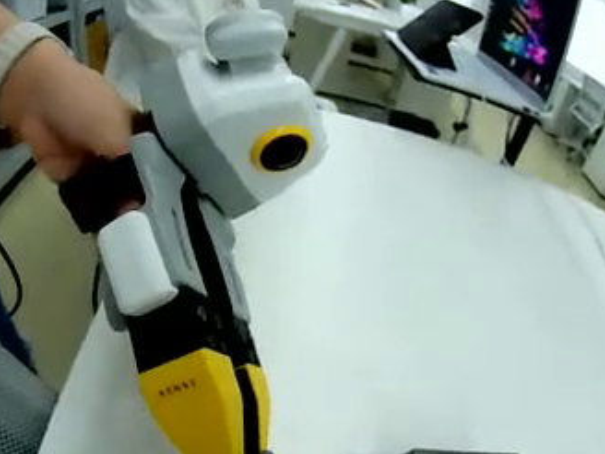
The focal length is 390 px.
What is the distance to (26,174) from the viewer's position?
1.48m

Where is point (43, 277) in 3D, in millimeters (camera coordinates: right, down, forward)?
(-858, 143, 1089)

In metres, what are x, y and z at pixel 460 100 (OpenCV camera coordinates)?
(1.274, -1.043, 2.866)

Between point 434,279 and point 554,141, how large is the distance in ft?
15.04

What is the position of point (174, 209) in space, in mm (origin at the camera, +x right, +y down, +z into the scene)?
(-45, -7, 135)

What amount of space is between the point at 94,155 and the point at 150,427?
15.8 centimetres

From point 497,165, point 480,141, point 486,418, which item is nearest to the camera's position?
point 486,418

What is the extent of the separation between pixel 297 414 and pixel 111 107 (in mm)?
204

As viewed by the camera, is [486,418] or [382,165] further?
[382,165]

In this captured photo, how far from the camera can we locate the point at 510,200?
52.1 centimetres

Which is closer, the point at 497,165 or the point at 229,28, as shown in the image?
the point at 229,28

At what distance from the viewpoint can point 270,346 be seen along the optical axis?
0.26m

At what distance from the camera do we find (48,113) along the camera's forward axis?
0.504 feet

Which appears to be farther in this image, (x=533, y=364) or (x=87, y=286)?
(x=87, y=286)

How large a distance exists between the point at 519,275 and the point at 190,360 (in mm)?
396

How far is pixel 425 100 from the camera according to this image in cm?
283.3

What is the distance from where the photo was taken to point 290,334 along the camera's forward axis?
0.27 m

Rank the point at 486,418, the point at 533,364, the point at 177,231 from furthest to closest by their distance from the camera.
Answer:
the point at 533,364, the point at 486,418, the point at 177,231

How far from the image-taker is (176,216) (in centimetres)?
13.5

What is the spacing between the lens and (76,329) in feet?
3.22

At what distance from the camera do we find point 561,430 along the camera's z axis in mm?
249

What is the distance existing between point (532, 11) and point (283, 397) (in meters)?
0.81

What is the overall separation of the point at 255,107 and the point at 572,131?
4.69m
